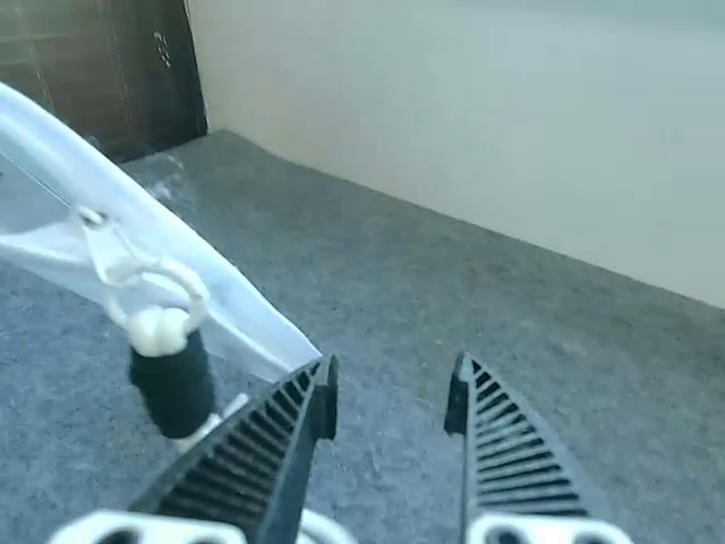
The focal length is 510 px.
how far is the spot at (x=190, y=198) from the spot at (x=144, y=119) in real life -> 19 centimetres
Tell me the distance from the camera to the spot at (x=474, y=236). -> 51 centimetres
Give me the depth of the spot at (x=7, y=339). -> 37 centimetres
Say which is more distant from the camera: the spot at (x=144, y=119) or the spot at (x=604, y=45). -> the spot at (x=144, y=119)
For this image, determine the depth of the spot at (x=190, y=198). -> 56 centimetres
